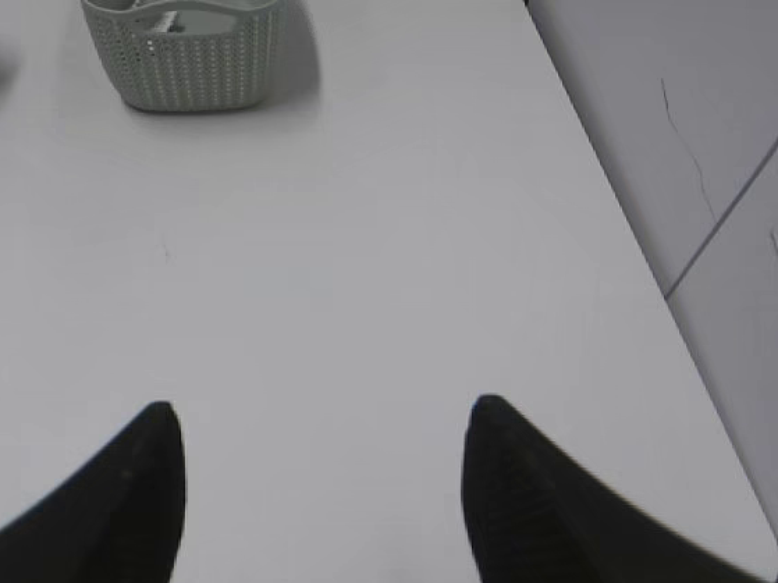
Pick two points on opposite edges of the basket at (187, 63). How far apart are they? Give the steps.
True span: about 12.7 cm
Edges: (99, 57), (276, 57)
Span in the image = 276 - 99 = 177 px
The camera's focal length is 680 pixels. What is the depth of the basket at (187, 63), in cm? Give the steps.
Depth = focal length * true span / span in the image = 680 * 12.7 / 177 = 48.8 cm
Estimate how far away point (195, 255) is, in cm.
44.4
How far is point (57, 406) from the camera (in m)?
0.373
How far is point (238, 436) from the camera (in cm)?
36.7
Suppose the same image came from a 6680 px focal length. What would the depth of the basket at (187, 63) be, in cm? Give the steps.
Depth = focal length * true span / span in the image = 6680 * 12.7 / 177 = 479.3 cm
